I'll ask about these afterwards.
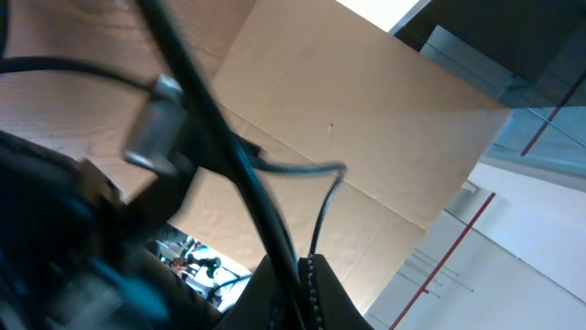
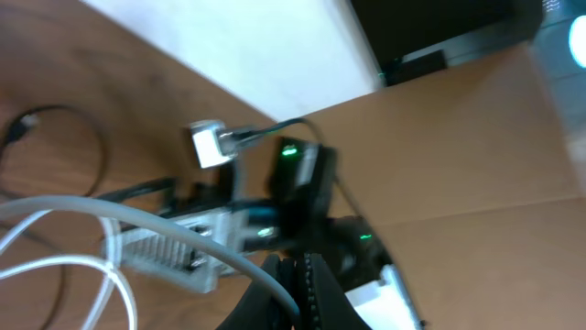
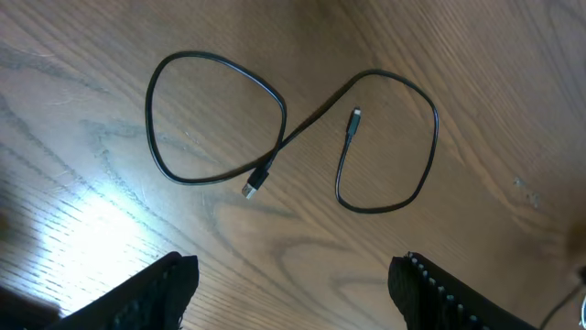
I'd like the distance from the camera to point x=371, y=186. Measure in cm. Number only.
35.9

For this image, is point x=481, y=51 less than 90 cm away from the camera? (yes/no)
Yes

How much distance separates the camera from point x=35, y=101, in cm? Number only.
23.2

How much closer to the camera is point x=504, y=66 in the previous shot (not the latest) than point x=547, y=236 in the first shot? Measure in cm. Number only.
128.5

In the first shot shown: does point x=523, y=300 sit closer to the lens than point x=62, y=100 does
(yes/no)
No

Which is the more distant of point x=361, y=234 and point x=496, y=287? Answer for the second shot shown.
point x=496, y=287

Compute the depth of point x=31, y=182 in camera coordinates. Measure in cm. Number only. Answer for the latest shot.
24.2

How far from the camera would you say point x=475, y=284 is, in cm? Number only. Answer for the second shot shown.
73.9

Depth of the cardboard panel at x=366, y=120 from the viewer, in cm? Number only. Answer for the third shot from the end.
85.0

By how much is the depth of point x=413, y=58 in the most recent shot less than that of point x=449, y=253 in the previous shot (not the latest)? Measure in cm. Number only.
43.6

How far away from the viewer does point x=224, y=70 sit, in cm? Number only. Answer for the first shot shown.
86.1

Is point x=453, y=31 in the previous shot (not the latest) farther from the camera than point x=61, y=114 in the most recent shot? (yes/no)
Yes

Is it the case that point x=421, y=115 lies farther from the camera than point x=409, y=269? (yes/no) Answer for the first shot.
No

